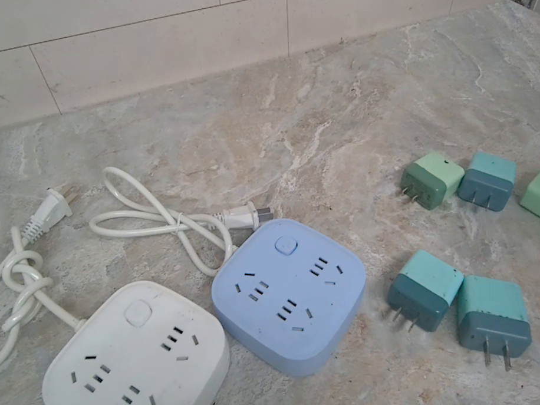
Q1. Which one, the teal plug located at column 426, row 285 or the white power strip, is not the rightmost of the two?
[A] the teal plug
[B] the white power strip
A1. B

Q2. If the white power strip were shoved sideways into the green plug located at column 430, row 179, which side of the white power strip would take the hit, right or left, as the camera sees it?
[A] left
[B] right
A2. B

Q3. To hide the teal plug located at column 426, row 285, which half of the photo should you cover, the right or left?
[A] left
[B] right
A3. B

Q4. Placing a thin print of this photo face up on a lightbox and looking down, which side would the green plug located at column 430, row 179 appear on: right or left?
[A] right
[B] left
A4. A

